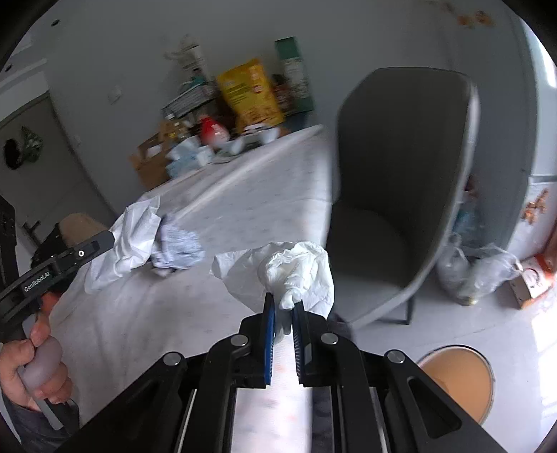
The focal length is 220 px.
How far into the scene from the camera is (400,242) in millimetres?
538

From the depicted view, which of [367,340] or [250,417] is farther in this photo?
[367,340]

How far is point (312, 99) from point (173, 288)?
88.2cm

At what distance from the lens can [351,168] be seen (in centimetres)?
66.3

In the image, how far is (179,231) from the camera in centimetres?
26.3

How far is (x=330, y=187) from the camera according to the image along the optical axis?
372mm

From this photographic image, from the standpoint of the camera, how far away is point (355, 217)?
67.3 cm

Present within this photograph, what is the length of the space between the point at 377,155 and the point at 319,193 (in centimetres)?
35.6

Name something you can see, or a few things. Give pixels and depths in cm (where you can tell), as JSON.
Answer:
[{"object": "crumpled tissue", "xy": [291, 271]}, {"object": "chair", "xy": [387, 218], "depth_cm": 62.2}]

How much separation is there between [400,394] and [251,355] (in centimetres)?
5.3

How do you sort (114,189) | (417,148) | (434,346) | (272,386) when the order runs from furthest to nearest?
(114,189)
(434,346)
(417,148)
(272,386)

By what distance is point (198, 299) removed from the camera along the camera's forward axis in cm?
23.1

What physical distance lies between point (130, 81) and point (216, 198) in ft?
3.904

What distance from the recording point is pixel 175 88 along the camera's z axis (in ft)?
2.960

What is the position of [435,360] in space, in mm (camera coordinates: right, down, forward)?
(358, 295, 328)

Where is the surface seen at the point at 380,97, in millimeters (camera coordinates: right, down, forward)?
(279, -362, 482)

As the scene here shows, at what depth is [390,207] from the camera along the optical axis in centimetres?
59.7

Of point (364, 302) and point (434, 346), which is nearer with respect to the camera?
point (364, 302)
